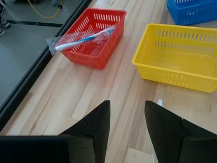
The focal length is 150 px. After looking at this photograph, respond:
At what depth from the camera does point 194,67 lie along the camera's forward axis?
0.915ft

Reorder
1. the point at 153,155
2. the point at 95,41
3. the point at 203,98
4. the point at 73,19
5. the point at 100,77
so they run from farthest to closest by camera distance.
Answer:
1. the point at 73,19
2. the point at 95,41
3. the point at 100,77
4. the point at 203,98
5. the point at 153,155

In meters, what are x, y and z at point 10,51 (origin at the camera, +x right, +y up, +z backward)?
(-1.264, 0.389, -1.939)

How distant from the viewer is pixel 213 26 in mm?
330

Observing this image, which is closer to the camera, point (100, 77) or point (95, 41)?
point (100, 77)

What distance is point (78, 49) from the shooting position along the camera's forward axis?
1.098ft

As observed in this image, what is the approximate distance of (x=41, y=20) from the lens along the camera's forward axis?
7.326 ft

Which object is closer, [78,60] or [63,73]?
[78,60]

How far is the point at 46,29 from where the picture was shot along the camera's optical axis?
6.767ft

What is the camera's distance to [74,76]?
33.4 centimetres

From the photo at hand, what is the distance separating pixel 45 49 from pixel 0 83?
162.6 cm

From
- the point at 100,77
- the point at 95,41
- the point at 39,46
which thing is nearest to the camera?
the point at 100,77

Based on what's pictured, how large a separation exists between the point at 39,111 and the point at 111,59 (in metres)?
0.19

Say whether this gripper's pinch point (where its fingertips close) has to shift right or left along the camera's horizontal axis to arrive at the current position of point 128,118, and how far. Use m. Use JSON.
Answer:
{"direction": "right", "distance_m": 0.021}

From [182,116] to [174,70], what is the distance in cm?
7.8

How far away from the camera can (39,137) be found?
0.124 feet

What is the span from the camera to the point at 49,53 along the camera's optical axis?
0.38 meters

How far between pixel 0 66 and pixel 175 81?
2.12 meters

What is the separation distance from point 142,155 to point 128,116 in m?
0.07

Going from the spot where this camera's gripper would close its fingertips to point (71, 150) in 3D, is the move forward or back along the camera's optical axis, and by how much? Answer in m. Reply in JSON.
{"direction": "back", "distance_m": 0.070}

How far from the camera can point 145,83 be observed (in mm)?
285

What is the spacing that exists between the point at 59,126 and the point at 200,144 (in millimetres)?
266

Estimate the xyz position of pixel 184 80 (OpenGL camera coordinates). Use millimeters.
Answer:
(125, 2, -234)

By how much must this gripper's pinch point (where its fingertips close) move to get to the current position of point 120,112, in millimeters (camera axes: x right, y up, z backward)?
(6, -36, -155)

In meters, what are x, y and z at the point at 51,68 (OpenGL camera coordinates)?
(-0.140, 0.032, -0.366)

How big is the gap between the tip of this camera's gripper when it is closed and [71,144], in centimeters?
7.4
